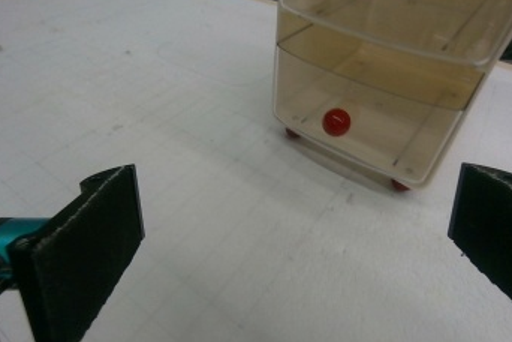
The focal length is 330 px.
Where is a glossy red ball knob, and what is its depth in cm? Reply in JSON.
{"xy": [336, 120], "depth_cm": 19.5}
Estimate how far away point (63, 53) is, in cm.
37.5
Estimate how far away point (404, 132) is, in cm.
19.6
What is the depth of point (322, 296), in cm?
17.5
